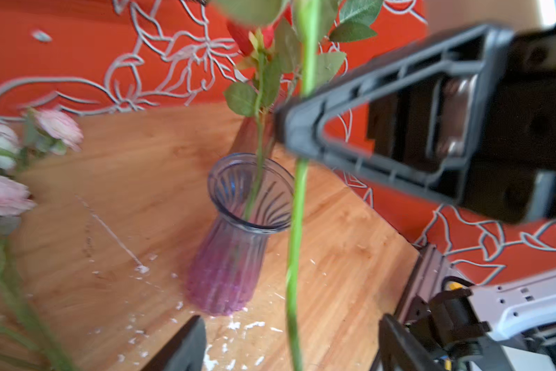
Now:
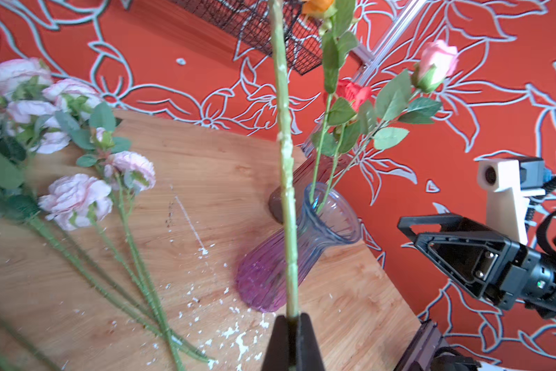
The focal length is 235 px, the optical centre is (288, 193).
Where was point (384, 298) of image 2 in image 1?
[376, 239]
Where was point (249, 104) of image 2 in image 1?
[168, 65]
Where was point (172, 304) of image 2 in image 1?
[107, 350]
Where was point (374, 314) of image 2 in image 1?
[366, 262]
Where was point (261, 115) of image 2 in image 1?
[192, 75]
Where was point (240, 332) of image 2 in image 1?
[205, 346]
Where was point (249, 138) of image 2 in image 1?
[187, 108]
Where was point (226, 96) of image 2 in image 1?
[133, 64]
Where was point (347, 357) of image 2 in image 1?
[339, 322]
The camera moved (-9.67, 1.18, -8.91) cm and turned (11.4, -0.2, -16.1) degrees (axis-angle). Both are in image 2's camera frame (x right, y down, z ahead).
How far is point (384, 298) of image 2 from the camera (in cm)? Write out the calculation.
Match in image 1: (376, 239)
Lens distortion: small, but non-square pixels can throw off triangulation
Depth by eye ≈ 65.8 cm
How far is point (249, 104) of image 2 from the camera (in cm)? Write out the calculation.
Match in image 1: (168, 65)
Lens distortion: small, but non-square pixels can throw off triangulation
Depth by eye ≈ 72.9 cm
